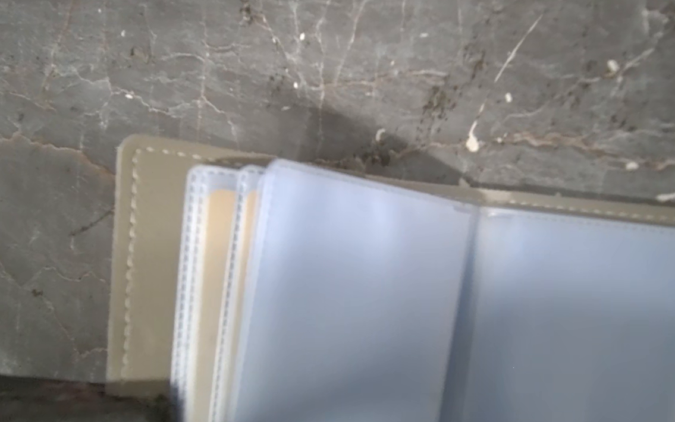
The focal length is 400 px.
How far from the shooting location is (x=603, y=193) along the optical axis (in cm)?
10.2

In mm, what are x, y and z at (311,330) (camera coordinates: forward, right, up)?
(92, -6, -26)

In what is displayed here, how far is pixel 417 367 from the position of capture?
97mm

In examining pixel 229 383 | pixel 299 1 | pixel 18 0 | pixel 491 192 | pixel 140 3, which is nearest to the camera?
pixel 229 383

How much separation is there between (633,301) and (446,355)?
0.165 feet

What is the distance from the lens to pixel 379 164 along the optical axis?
125 millimetres

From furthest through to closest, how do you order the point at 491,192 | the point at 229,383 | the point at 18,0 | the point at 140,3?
the point at 18,0 > the point at 140,3 > the point at 491,192 > the point at 229,383

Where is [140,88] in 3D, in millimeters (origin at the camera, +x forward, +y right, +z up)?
(161, -71, 41)

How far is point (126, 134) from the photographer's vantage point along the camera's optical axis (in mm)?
162

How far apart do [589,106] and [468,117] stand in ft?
0.106

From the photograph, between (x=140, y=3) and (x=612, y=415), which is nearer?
(x=612, y=415)

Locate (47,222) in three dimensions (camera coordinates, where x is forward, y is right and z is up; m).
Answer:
(0.174, -0.114, -0.006)

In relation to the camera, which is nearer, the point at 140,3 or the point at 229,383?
the point at 229,383

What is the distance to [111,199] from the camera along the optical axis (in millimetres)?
162

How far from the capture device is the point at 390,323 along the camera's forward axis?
0.095 m

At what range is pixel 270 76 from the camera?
14.1cm

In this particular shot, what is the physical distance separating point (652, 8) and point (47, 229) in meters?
0.217

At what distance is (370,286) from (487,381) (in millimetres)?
43

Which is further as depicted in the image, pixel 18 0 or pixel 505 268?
pixel 18 0

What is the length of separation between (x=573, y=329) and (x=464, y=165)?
52mm

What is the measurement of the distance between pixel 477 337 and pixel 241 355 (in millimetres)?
62

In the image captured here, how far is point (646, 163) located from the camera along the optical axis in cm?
9.9

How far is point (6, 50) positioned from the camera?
0.187 meters
